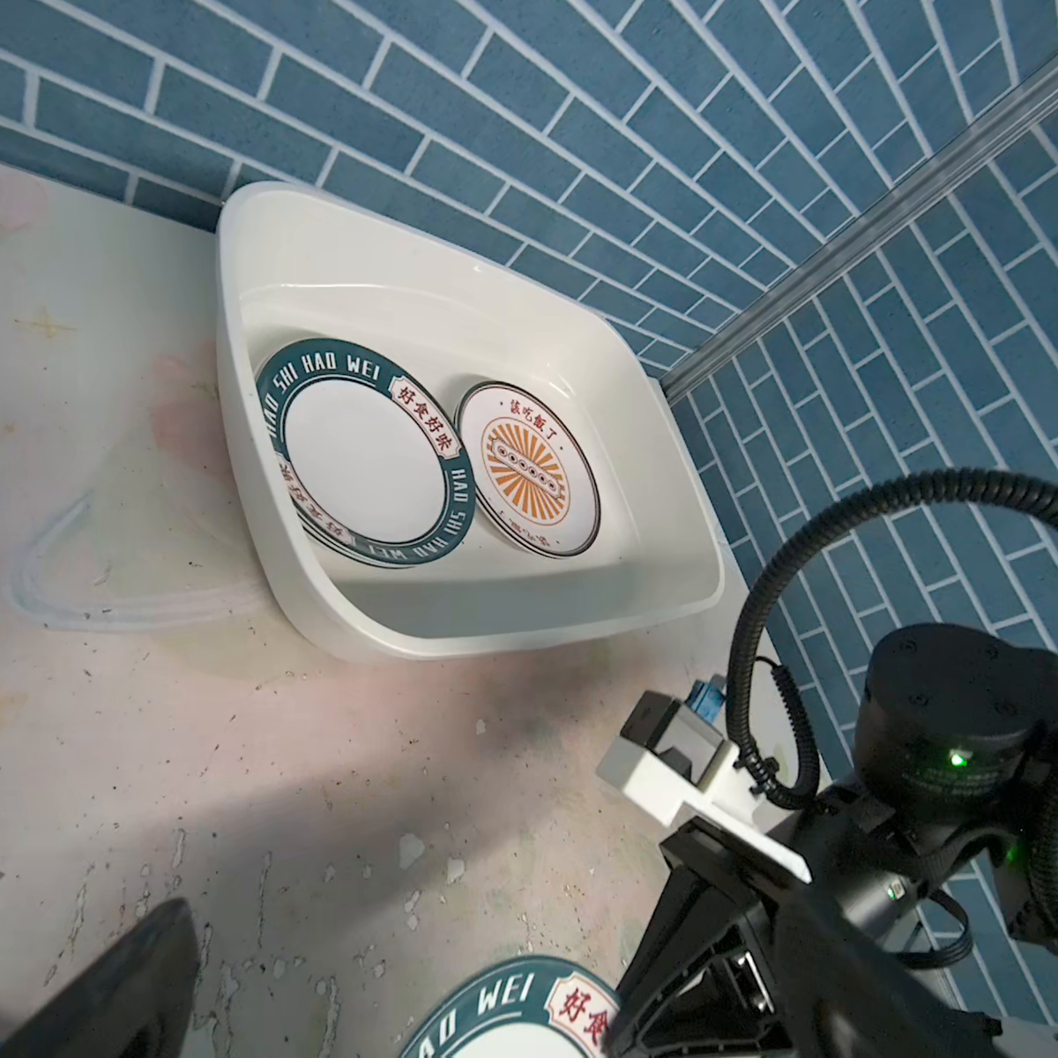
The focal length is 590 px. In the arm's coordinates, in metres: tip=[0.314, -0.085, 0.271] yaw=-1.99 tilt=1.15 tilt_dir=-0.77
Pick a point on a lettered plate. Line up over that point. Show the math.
Lettered plate: pixel (533, 1008)
Going straight down, the gripper lands at: (141, 949)
Error right in the picture ≈ 0.235 m
Error up in the picture ≈ -0.028 m
Picture right, in the arm's axes = (cos(yaw), sin(yaw)) = (cos(-1.99), sin(-1.99)) = (-0.407, -0.913)
Picture up, in the arm's axes = (-sin(yaw), cos(yaw)) = (0.913, -0.407)
Move = error right × picture right + error up × picture up = 0.235 × (-0.407, -0.913) + (-0.028) × (0.913, -0.407) = (-0.121, -0.203) m
Target = tip + move = (0.314, -0.085) + (-0.121, -0.203) = (0.193, -0.288) m
Length of the move = √((-0.121)² + (-0.203)²) = 0.236 m
Lined up to begin with (within 0.02 m)? 0.236 ≥ 0.02, so no
